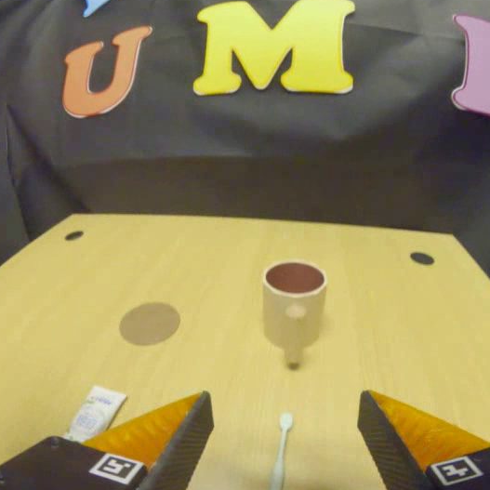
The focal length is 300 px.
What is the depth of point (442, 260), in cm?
58.7
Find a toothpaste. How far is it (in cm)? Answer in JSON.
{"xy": [97, 413], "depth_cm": 23.1}
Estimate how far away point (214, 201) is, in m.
0.71
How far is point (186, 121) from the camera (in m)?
0.58
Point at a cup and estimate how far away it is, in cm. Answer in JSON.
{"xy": [295, 278], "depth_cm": 38.8}
